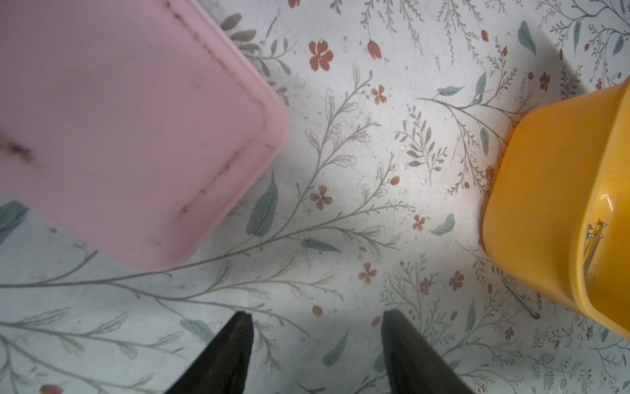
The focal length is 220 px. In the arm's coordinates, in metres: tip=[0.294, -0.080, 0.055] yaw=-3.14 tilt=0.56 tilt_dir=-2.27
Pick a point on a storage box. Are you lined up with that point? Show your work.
Storage box: pixel (545, 205)
Going straight down, the gripper lands at: (288, 281)
Offset right in the image ≈ 0.166 m
Offset up in the image ≈ 0.042 m
Image right, in the arm's axes = (cos(yaw), sin(yaw)) = (cos(-3.14), sin(-3.14)) = (-1.000, -0.002)
Image up, in the arm's axes = (-sin(yaw), cos(yaw)) = (0.002, -1.000)
Move = offset right * image right + offset up * image up = 0.166 * (-1.000, -0.002) + 0.042 * (0.002, -1.000) = (-0.166, -0.042) m
Goal = tip + move = (0.294, -0.080) + (-0.166, -0.042) = (0.128, -0.122) m
Distance to move = sqrt((-0.166)^2 + (-0.042)^2) = 0.171 m
Lined up (within 0.02 m)? 0.171 >= 0.02, so no
